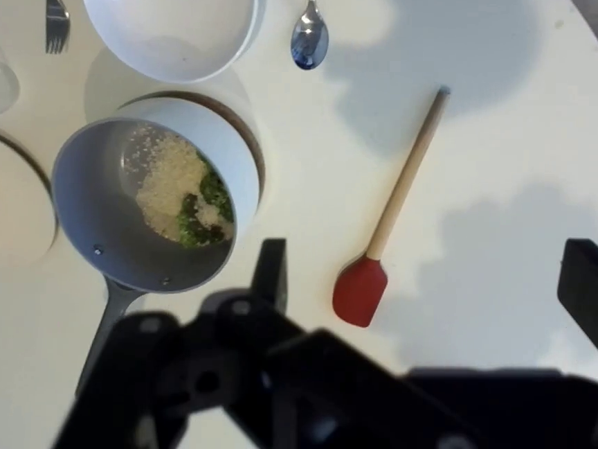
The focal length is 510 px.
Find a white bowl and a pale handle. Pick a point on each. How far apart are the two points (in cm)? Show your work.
White bowl: at (174, 1), depth ≈ 53.1 cm
Pale handle: at (426, 132), depth ≈ 55.8 cm
Difference across the image ≈ 30.0 cm
Depth difference = 55.8 - 53.1 = 2.7 cm
Straight-line distance = √(difference across the image² + depth difference²) = √(30.0² + 2.7²) = 30.1 cm
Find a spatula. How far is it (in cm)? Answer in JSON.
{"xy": [361, 281], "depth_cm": 63.6}
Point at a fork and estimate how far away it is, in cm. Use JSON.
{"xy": [57, 13], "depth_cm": 56.5}
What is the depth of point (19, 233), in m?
0.685
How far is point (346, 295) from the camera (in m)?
0.647
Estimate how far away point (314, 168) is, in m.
0.595
